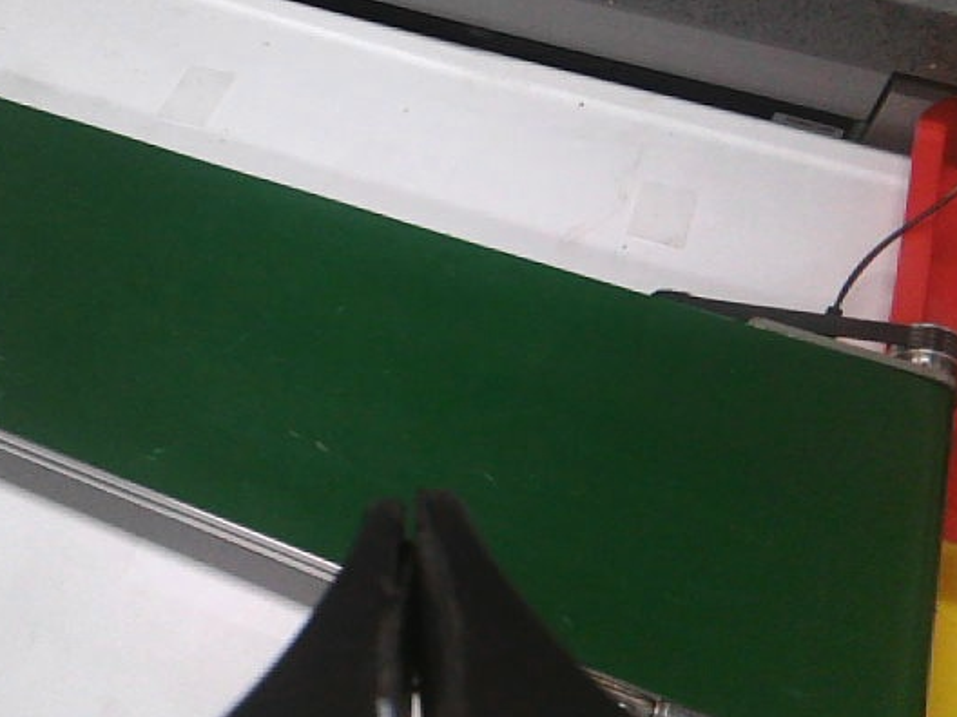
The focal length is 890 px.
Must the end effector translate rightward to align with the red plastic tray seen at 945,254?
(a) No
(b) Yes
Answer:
(b)
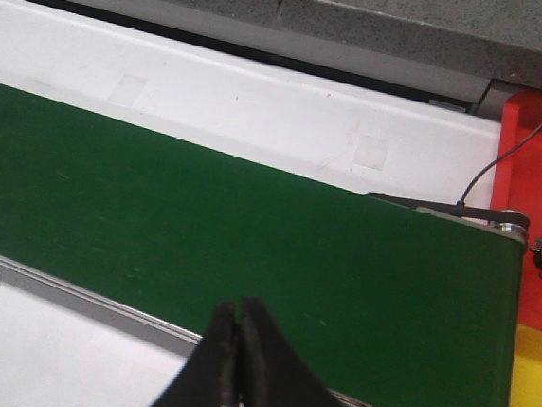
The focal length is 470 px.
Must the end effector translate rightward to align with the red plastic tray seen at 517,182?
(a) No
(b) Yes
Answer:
(b)
